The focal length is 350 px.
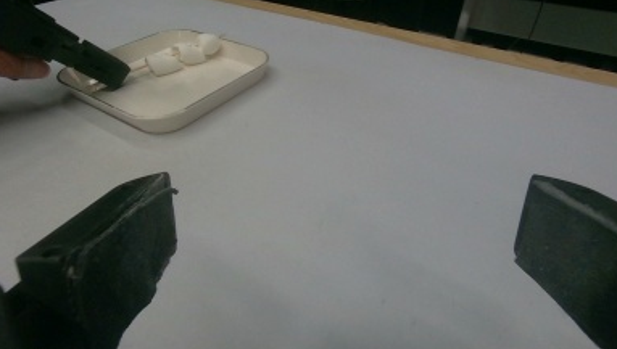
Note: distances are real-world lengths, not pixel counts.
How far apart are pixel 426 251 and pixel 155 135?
0.693 ft

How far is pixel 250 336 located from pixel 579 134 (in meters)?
0.28

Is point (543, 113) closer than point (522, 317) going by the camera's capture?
No

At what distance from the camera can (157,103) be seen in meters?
0.30

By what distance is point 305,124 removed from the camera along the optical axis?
28.2 centimetres

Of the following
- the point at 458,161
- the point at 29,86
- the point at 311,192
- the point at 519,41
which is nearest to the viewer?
the point at 311,192

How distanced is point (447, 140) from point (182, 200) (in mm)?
195

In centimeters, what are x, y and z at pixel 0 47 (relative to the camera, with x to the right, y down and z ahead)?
(-21.9, -9.1, 24.6)

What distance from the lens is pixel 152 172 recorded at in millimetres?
238

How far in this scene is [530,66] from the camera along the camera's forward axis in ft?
1.29

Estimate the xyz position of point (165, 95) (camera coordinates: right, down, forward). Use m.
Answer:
(-0.129, -0.071, 0.312)

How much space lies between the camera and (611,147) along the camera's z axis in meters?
0.26

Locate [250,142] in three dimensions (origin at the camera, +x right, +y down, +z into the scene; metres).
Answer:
(-0.044, -0.024, 0.265)

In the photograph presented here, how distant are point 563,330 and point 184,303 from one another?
176mm

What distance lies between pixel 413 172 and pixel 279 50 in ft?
0.77

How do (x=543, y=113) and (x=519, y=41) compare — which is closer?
(x=543, y=113)

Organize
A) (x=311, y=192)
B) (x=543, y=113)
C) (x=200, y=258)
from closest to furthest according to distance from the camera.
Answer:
(x=200, y=258), (x=311, y=192), (x=543, y=113)

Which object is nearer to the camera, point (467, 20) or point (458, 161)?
point (458, 161)

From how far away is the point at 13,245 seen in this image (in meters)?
0.19

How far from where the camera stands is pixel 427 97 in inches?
12.41

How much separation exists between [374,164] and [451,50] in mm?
276

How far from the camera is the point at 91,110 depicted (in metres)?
0.30

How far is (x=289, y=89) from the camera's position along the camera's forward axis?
1.070 feet
